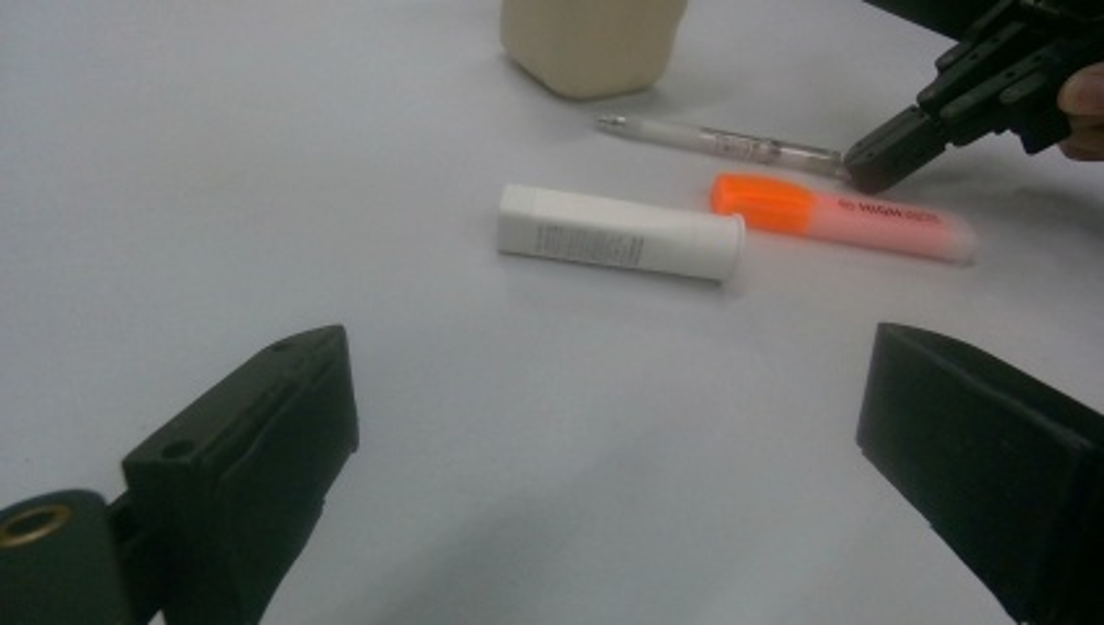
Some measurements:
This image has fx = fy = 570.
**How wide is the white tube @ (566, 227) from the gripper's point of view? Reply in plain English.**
Looks like 2.4 cm.

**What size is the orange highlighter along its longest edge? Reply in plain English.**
It measures roughly 12.0 cm.

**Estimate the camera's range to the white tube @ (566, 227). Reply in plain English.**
Depth: 20.2 cm.

